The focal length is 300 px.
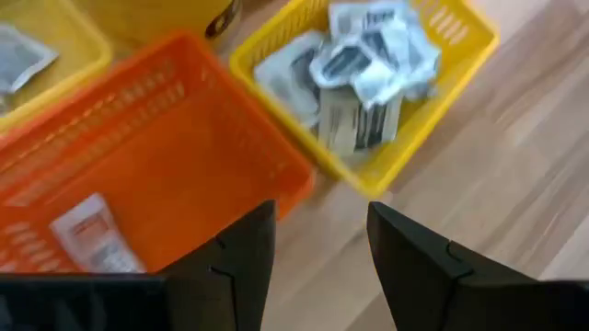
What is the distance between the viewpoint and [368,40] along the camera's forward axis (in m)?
0.204

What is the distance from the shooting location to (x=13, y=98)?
18.6cm

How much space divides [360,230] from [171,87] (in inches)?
6.42

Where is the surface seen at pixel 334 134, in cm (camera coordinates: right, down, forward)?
(2.5, -2.3, 20.0)

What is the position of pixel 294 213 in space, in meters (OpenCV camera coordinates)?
(-0.002, 0.032, 0.214)

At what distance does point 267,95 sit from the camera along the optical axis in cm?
16.2

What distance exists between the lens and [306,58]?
0.193 m

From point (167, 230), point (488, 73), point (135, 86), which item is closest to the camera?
point (135, 86)

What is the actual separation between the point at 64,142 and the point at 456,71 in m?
0.248

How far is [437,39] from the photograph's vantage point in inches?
8.86

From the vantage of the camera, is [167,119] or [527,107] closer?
[167,119]

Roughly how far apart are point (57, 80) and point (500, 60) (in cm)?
35.9

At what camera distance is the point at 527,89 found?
0.902 ft

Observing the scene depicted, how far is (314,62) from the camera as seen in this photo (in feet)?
0.613

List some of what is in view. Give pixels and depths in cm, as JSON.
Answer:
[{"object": "orange basket", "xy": [184, 156], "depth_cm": 20.3}]

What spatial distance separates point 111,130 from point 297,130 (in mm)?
113

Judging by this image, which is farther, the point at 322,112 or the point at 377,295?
the point at 377,295

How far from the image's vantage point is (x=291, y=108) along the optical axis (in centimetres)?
18.9
